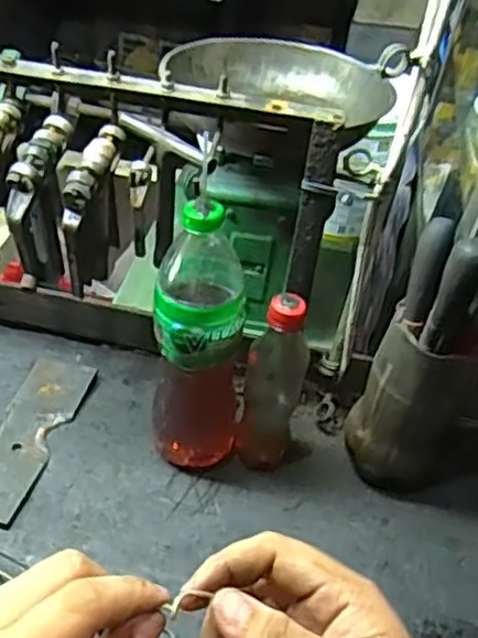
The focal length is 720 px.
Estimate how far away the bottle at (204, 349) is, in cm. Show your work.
Edge pixels: (201, 195), (201, 470)
Real size ≈ 24.2 cm
Size in the image = 470 - 195 = 275 px
Depth = focal length · real size / size in the image = 720 · 24.2 / 275 = 63.4 cm
